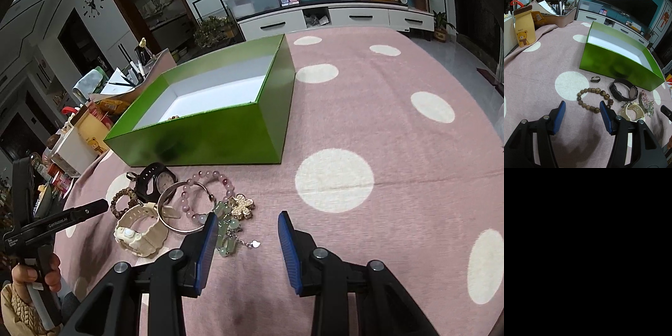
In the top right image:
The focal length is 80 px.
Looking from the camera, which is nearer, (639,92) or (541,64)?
(541,64)

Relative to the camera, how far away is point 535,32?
0.698ft

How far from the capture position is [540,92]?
0.13m

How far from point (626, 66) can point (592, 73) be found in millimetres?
82

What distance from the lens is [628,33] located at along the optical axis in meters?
1.45

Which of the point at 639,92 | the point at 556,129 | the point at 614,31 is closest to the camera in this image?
the point at 556,129

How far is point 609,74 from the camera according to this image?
188mm

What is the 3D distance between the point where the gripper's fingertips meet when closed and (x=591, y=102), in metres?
0.03

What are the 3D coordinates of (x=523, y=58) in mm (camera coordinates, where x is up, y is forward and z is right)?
(68, 155, -172)

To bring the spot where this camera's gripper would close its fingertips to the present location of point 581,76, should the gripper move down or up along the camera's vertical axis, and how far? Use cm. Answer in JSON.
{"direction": "up", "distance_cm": 4.8}

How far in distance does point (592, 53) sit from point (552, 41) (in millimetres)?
169

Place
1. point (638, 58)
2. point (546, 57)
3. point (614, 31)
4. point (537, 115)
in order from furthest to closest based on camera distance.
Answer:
point (638, 58) > point (614, 31) > point (546, 57) > point (537, 115)

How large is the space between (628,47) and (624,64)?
0.741 feet

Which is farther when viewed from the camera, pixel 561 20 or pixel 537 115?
pixel 561 20

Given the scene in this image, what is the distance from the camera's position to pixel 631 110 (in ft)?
0.55

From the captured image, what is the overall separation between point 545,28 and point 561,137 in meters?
0.36

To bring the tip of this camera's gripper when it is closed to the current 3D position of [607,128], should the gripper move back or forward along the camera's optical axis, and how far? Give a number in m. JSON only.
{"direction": "back", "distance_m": 0.054}

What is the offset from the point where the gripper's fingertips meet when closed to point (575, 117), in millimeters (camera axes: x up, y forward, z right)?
(-27, -2, -11)

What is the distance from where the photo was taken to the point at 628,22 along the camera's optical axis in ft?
4.53

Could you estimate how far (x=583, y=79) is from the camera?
17.3 centimetres

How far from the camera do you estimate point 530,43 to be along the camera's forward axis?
0.18 metres

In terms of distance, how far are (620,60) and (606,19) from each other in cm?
186.3

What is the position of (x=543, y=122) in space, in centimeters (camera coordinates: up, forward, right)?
(-4.0, 6.4, -4.4)

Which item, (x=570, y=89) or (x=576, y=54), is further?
(x=576, y=54)

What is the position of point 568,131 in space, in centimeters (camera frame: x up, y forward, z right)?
(-8.0, 11.3, -3.1)

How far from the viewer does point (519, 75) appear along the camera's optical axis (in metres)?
0.13
